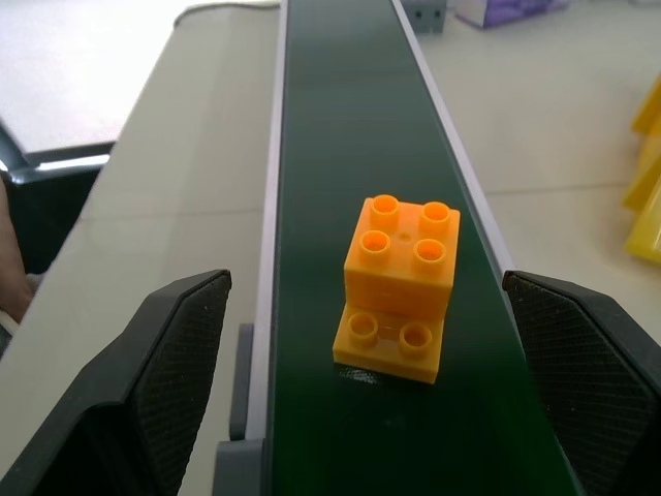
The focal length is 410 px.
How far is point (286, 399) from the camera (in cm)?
11.4
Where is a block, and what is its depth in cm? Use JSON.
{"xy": [403, 250], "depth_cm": 10.3}
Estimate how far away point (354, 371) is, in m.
0.12
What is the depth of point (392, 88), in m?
0.23
